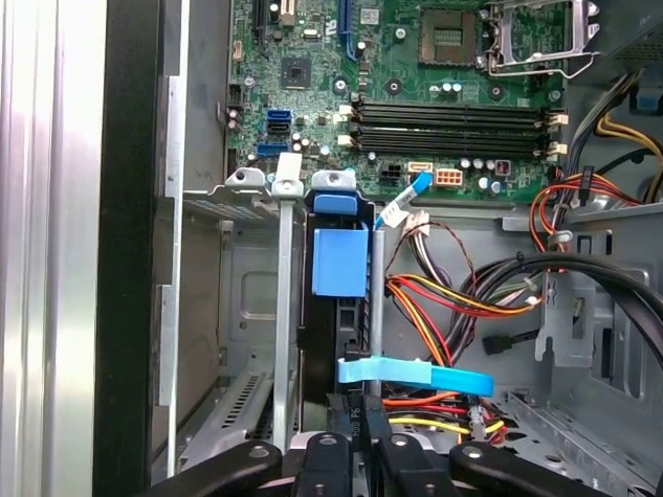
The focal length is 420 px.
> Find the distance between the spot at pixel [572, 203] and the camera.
29.1 centimetres
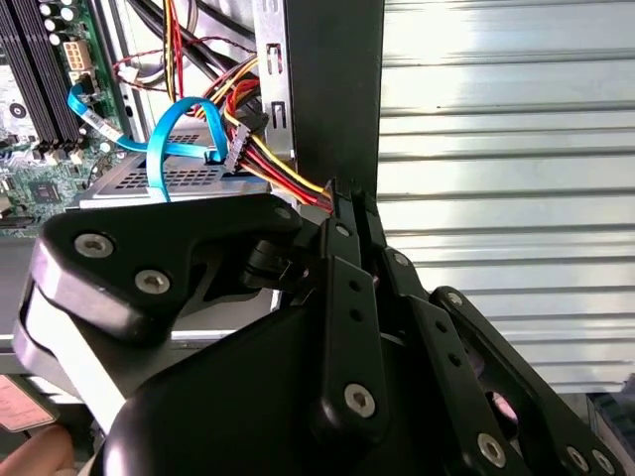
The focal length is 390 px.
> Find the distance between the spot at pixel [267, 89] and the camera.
16.0 centimetres
